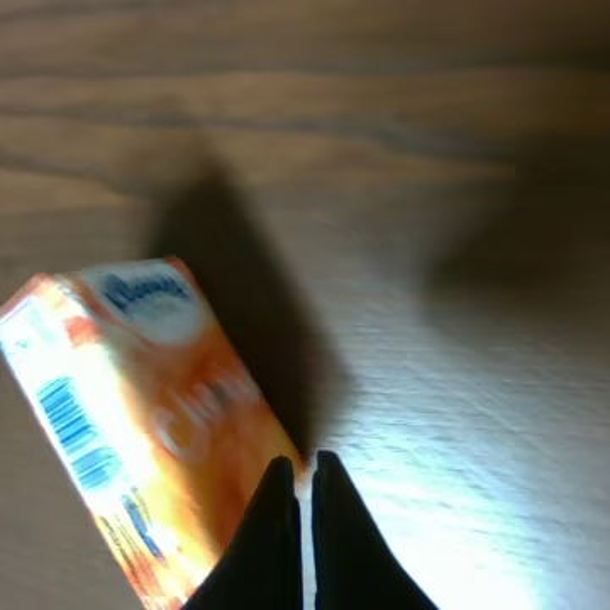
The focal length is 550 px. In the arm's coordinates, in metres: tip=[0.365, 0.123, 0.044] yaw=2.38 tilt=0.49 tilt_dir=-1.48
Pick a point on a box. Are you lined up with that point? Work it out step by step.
Box: at (165, 432)
Spot straight below the gripper: (369, 417)
Error right in the image ≈ -0.032 m
Error up in the image ≈ 0.006 m (measured parallel to the ground, though from here the point appears below the landing spot)
Image right, in the arm's axes = (cos(yaw), sin(yaw)) = (cos(2.38), sin(2.38)) = (-0.724, 0.690)
Image up, in the arm's axes = (-sin(yaw), cos(yaw)) = (-0.690, -0.724)
Move = error right * image right + error up * image up = -0.032 * (-0.724, 0.690) + 0.006 * (-0.690, -0.724) = (0.019, -0.026) m
Target = tip + move = (0.365, 0.123) + (0.019, -0.026) = (0.384, 0.097) m
Length of the move = sqrt(0.019^2 + (-0.026)^2) = 0.032 m
Lined up (within 0.02 m)? 0.032 >= 0.02, so no
